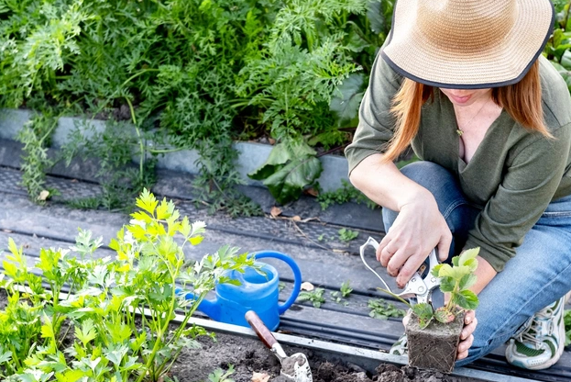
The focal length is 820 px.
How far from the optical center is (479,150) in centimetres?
257

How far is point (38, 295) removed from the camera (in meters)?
2.46

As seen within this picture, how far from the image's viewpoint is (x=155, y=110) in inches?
167

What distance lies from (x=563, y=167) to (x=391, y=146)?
53 cm

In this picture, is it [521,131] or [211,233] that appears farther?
[211,233]

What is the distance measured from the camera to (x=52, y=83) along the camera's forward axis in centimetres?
430

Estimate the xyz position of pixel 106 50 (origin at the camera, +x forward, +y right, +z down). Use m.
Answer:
(4.09, -0.88, -0.69)

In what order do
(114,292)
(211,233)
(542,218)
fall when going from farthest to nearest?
(211,233) → (542,218) → (114,292)

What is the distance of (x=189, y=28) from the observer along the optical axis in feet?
13.0

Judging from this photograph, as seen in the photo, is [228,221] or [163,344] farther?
[228,221]

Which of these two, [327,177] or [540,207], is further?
[327,177]

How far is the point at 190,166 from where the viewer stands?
4144mm

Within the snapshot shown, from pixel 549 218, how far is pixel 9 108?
112 inches

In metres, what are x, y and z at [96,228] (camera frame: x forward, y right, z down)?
(3.82, -0.88, 0.17)

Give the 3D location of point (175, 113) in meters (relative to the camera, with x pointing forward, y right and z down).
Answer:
(3.99, -0.53, -0.37)

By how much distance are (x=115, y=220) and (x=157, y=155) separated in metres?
0.43

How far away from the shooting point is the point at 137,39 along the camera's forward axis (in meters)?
3.99

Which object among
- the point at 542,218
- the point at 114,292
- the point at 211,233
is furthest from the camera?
the point at 211,233

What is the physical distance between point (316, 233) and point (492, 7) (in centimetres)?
183

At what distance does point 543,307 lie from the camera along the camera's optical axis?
2.78m

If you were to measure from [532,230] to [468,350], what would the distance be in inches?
18.5

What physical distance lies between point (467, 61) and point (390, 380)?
105 centimetres

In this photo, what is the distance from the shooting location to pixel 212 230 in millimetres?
3806
